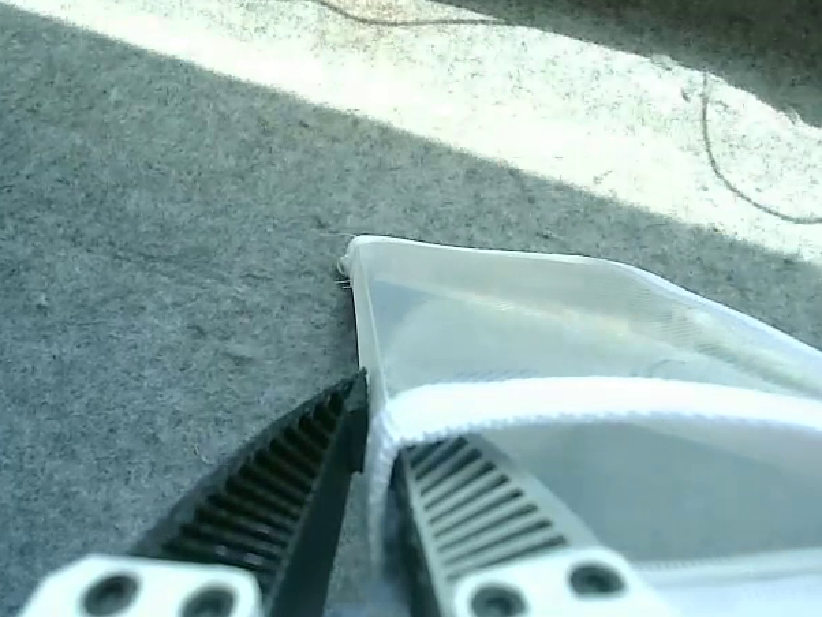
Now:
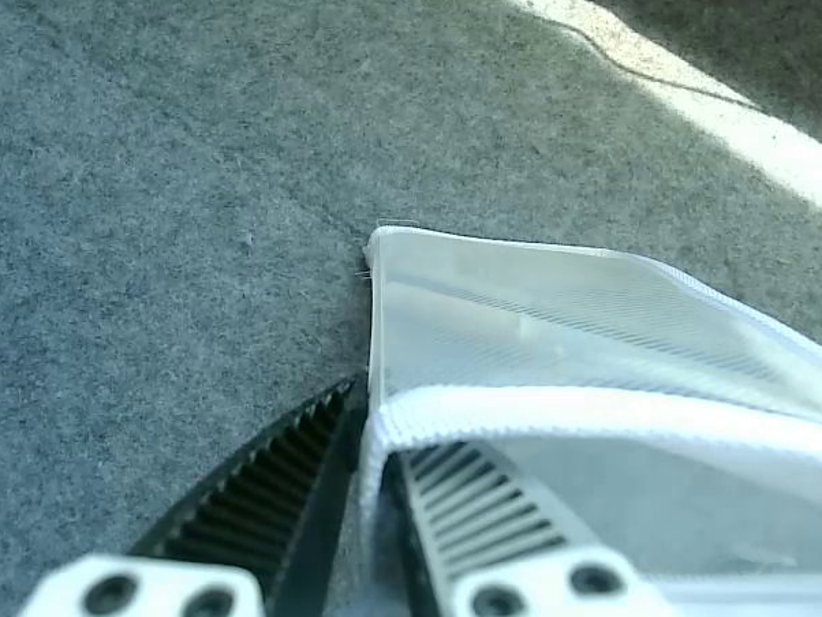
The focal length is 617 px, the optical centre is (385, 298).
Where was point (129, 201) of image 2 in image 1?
out of view
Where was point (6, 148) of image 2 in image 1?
out of view
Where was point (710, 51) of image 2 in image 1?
out of view
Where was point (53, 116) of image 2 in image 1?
out of view
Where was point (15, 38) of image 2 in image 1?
out of view
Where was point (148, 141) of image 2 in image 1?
out of view
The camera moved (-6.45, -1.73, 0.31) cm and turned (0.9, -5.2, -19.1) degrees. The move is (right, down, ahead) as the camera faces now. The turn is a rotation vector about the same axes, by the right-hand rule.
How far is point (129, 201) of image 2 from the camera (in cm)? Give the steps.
Same point in image 1: out of view, so can't triangulate
Estimated depth: about 28.7 cm
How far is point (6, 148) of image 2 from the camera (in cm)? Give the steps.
Same point in image 1: out of view, so can't triangulate
Estimated depth: about 28.7 cm
